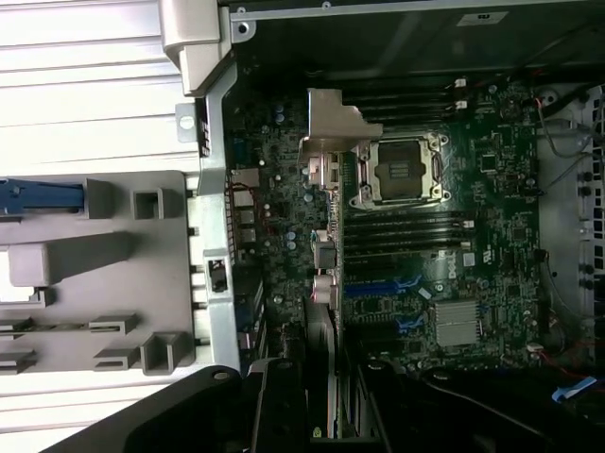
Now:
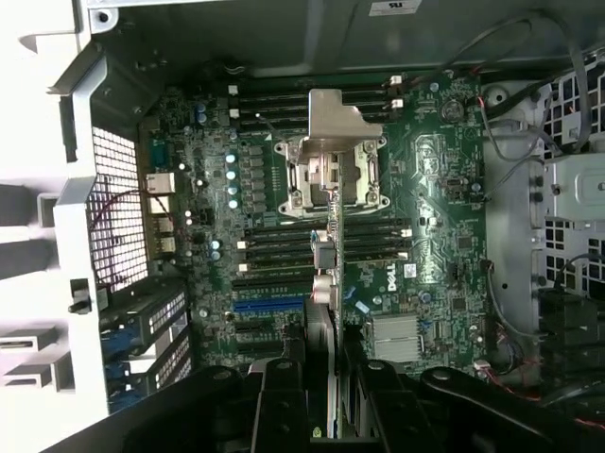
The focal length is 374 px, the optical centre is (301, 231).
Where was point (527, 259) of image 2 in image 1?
[575, 249]
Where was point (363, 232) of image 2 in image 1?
[426, 224]
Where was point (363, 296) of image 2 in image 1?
[426, 283]
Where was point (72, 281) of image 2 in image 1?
[210, 262]
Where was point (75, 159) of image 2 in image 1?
[205, 155]
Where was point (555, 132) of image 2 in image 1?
[603, 131]
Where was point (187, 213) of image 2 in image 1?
[266, 206]
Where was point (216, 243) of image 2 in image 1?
[292, 234]
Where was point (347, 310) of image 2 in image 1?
[409, 297]
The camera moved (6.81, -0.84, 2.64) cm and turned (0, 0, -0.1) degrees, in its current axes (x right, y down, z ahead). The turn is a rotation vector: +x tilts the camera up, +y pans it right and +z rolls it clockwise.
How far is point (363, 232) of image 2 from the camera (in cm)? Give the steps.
Same point in image 1: (426, 224)
Lens distortion: small
With the camera's turn undone = (426, 224) rotated by (0, 0, 0.1) degrees = (426, 224)
Disparity in x = 426 - 363 = 63 px
Pixels from centre = 426 - 301 = 125 px
Depth = (focal length * move right - pixels from centre * move ahead) / disparity = (374 * 6.81 - 125 * 2.64) / 63 = (2546.94 - 330) / 63 = 2216.94 / 63 = 35.2 cm
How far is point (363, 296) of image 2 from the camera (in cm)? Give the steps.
Same point in image 1: (426, 283)
Lens distortion: small
With the camera's turn undone = (426, 283) rotated by (0, 0, 0.1) degrees = (426, 283)
Disparity in x = 426 - 363 = 63 px
Pixels from centre = 426 - 301 = 125 px
Depth = (focal length * move right - pixels from centre * move ahead) / disparity = (374 * 6.81 - 125 * 2.64) / 63 = (2546.94 - 330) / 63 = 2216.94 / 63 = 35.2 cm
